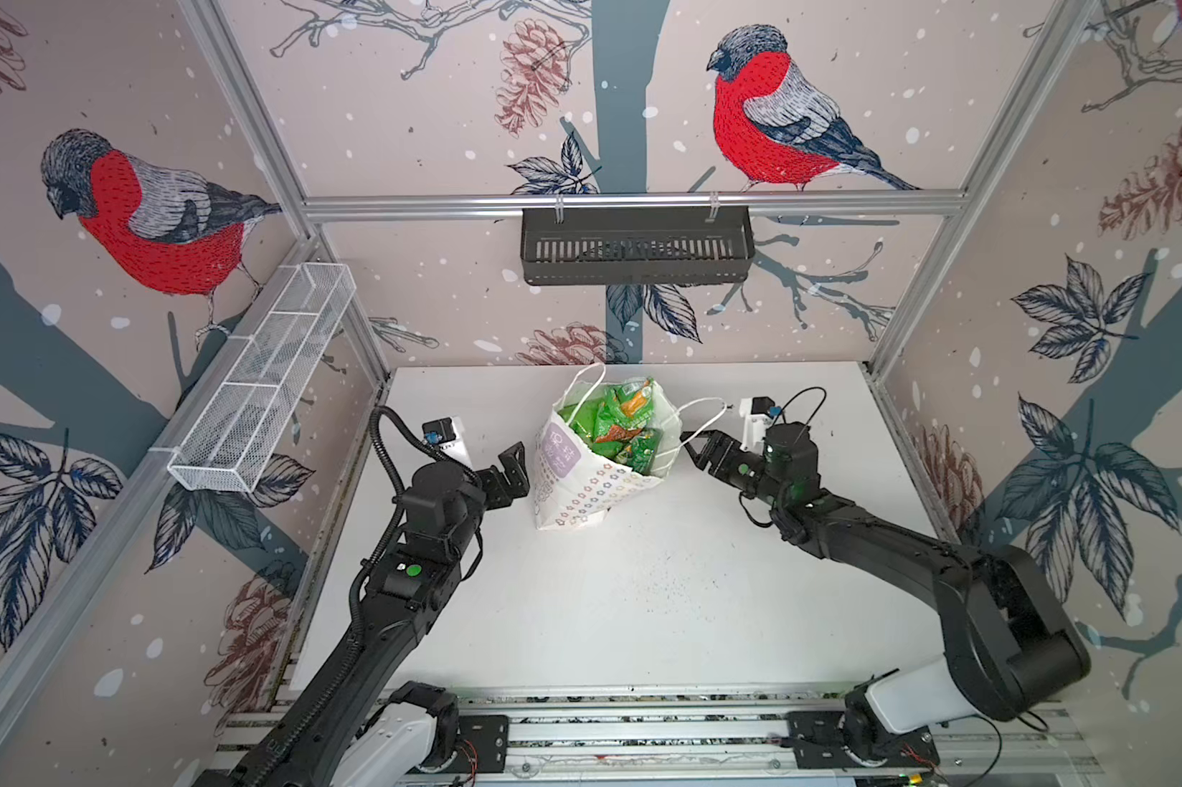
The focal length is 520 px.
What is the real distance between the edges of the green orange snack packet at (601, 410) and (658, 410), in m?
0.108
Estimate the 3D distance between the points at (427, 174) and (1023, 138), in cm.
98.8
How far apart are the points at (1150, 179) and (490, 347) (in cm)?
110.1
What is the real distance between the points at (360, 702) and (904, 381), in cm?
119.7
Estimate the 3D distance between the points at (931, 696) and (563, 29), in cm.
98.1
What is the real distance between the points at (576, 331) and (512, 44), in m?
0.557
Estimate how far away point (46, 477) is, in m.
0.535
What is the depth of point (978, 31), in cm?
76.8
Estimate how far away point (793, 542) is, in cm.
67.2
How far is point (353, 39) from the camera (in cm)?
77.0
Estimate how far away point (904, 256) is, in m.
1.053
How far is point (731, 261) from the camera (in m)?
0.942
